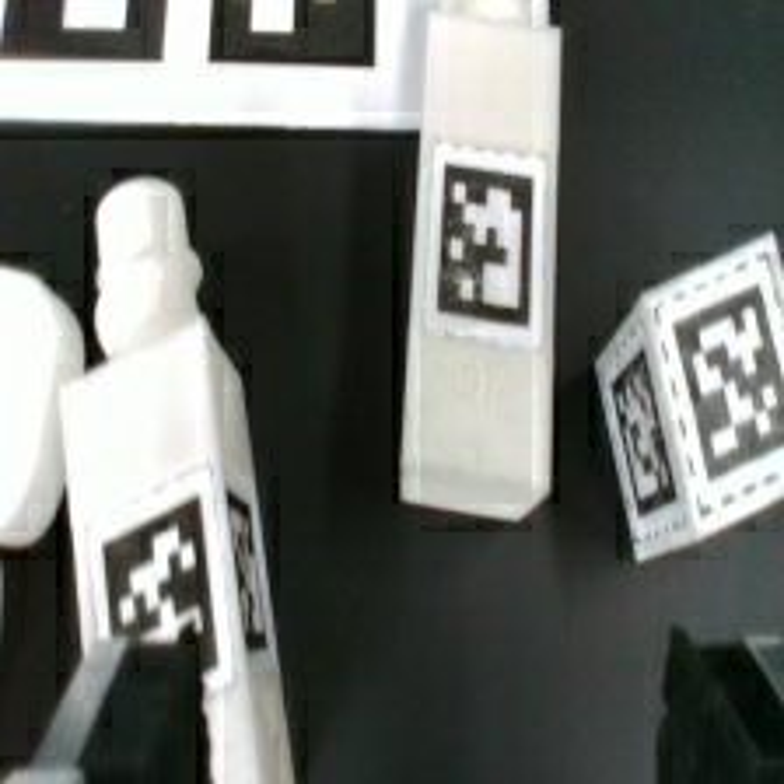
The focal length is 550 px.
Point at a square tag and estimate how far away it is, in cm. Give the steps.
Position in the image: (484, 243)
Endpoints: (428, 243), (540, 246)
Span in the image = sqrt((540 - 428)**2 + (246 - 243)**2) = 112 px
True span ~ 2.4 cm
Distance = focal length * true span / span in the image = 550 * 2.4 / 112 = 11.8 cm
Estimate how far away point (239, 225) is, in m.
0.152
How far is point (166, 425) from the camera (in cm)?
11.3
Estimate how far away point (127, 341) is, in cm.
12.1
